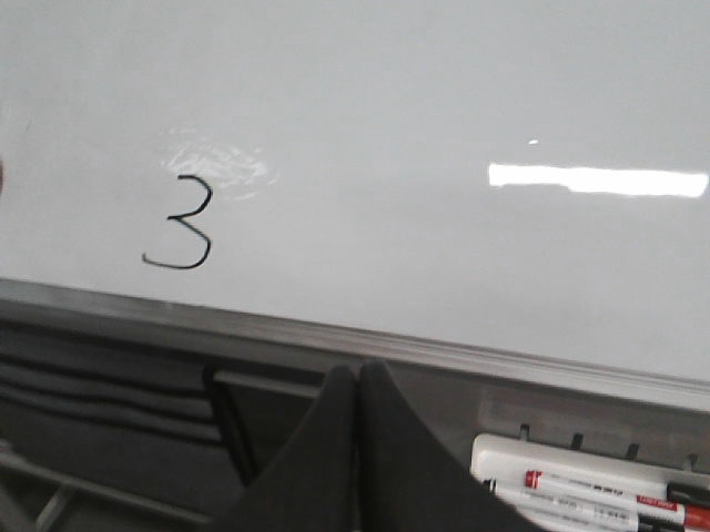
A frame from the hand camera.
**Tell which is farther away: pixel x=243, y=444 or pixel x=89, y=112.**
pixel x=243, y=444

